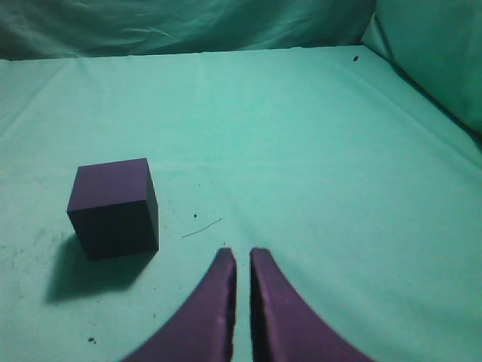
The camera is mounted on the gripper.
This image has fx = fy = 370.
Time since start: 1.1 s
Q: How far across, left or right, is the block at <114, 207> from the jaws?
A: left 89mm
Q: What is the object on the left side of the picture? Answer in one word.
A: Block
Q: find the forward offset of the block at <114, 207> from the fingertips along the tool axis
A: 137mm
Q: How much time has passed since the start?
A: 1.1 seconds have passed since the start.
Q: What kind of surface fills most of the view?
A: It is a smooth, pale green surface with a few dark specks and marks.
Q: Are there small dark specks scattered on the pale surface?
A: Yes, there are.
